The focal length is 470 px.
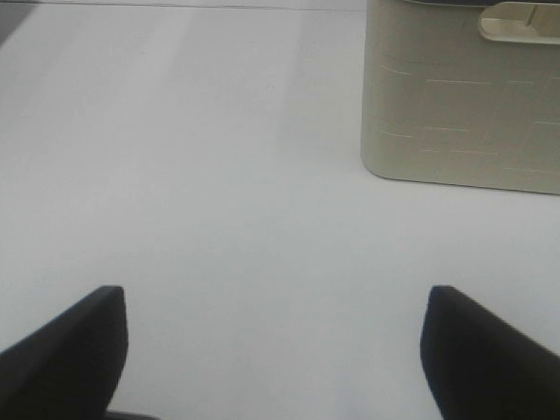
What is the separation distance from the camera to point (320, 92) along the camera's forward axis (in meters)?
0.557

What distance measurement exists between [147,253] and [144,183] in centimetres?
8.4

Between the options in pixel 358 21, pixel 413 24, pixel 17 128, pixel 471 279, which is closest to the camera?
pixel 413 24

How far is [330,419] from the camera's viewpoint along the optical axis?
33.6 centimetres

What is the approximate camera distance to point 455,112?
382mm

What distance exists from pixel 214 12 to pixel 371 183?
1.224ft

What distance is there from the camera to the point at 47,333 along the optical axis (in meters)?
0.092

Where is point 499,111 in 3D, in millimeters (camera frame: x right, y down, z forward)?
(172, -77, 373)

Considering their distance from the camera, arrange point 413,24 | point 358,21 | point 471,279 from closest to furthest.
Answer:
1. point 413,24
2. point 471,279
3. point 358,21

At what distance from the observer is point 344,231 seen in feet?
1.425

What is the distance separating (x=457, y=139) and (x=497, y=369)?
1.148ft

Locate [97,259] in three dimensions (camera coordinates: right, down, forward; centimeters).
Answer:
(-16.1, 4.3, 41.9)

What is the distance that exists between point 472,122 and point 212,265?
0.816ft

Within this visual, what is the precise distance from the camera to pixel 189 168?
48.4 cm

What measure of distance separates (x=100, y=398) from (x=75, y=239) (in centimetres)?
35.9

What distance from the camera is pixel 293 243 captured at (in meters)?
0.427

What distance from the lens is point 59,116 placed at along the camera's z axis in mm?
537

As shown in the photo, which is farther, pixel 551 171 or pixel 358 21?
pixel 358 21

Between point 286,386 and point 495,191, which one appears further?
point 495,191

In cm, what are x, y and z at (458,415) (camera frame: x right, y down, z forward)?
(3.8, 4.4, 10.4)

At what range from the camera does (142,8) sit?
0.679 m

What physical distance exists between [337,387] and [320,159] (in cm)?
22.9

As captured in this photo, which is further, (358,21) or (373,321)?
(358,21)
